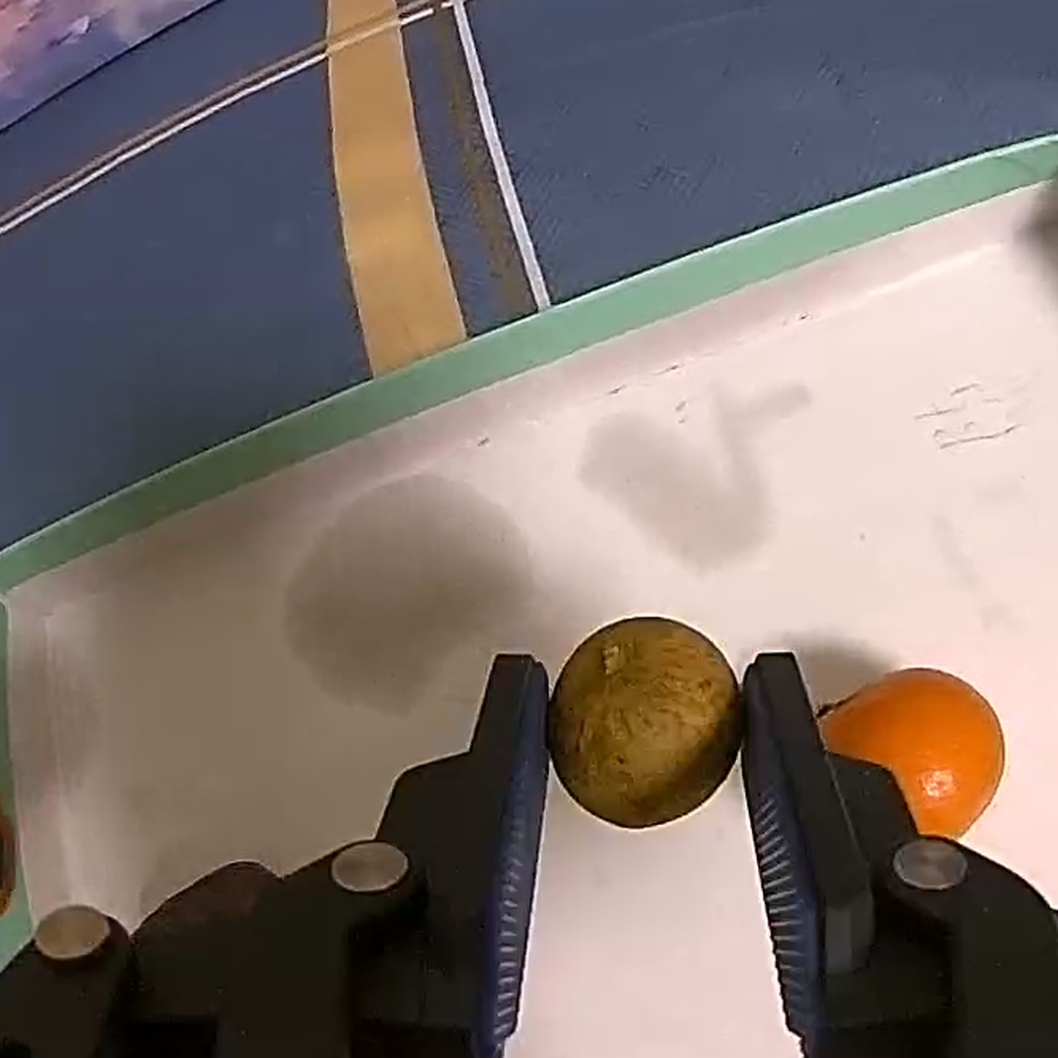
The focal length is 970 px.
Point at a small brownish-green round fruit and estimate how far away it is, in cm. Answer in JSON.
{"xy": [641, 706], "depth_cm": 11.0}
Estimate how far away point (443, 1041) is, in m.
0.063
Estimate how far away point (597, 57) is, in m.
0.259
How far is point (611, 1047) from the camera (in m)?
0.158
